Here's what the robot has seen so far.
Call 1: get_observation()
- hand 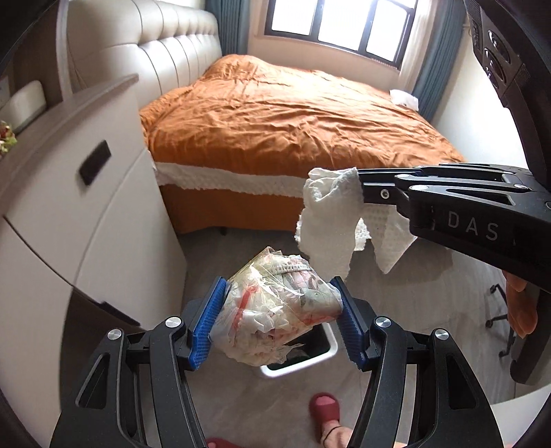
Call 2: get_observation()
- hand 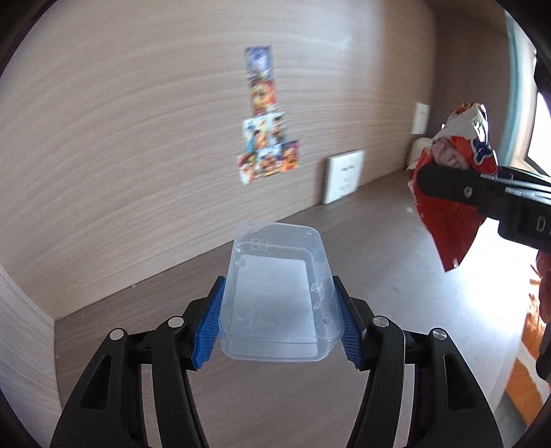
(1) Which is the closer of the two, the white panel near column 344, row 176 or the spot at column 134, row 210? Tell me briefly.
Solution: The nearer one is the spot at column 134, row 210.
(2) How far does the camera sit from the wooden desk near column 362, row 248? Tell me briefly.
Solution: Maybe 27.8 centimetres.
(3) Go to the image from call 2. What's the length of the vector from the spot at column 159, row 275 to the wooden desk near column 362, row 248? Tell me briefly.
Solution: Straight line: 28.1 centimetres.
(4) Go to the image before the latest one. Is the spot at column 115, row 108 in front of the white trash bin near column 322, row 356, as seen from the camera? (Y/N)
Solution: Y.
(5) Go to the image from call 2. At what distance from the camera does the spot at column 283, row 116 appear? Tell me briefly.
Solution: Its depth is about 22.5 centimetres.
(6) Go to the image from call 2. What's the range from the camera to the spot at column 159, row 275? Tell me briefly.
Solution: Its depth is about 25.3 centimetres.
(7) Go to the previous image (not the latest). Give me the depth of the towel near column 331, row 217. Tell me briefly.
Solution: Estimated at 12.5 centimetres.
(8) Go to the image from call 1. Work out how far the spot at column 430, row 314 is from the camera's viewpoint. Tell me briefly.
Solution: About 83.9 centimetres from the camera.
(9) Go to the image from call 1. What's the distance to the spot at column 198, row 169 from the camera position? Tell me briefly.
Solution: It's roughly 60.7 centimetres from the lens.
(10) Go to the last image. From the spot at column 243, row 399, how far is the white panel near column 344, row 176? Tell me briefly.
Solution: Somewhere around 34.2 centimetres.
